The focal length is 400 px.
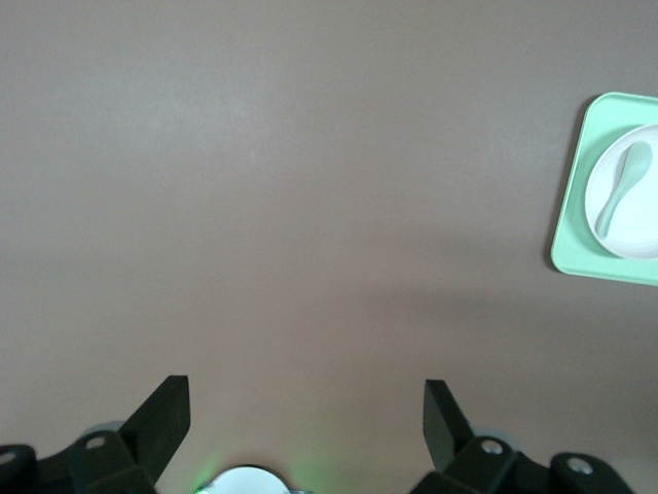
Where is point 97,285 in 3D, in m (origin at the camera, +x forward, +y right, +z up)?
(0.621, -0.369, -0.054)

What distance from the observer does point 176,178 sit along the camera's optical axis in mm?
588

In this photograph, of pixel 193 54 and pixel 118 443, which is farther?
pixel 193 54

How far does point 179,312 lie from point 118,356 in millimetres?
130

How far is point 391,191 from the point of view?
1.946 feet

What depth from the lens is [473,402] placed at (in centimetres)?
65.9

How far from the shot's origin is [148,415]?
12.0 centimetres

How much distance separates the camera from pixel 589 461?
9.5 centimetres

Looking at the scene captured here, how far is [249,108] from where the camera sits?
570 millimetres

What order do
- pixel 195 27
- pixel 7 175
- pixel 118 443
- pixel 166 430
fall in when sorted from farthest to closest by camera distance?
1. pixel 7 175
2. pixel 195 27
3. pixel 166 430
4. pixel 118 443

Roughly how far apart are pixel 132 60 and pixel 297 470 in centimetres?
69.8

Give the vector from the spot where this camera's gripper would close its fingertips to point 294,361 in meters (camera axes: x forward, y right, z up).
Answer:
(0.481, -0.051, -0.116)

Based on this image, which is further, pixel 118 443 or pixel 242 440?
pixel 242 440

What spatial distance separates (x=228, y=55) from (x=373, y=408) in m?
0.587

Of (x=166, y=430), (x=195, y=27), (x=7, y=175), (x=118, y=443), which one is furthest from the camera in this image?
(x=7, y=175)

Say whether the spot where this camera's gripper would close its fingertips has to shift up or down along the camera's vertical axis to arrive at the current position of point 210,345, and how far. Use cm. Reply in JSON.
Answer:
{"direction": "down", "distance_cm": 8.9}

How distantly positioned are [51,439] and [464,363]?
70.6cm

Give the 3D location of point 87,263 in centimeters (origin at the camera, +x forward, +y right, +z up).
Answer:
(61.4, -38.0, -1.9)

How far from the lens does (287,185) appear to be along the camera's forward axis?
59.1 centimetres

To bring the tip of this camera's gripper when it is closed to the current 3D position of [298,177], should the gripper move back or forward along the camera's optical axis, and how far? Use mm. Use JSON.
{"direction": "forward", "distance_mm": 424}

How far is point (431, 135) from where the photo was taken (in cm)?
57.7

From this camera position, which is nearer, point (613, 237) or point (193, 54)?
point (193, 54)

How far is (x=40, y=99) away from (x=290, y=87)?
0.360 m

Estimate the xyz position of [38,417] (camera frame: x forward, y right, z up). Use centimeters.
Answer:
(66.5, -49.4, -27.9)

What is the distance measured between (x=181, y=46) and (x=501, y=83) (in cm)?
45.5

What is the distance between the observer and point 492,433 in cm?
66.9

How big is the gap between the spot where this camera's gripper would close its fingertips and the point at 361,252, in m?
0.454
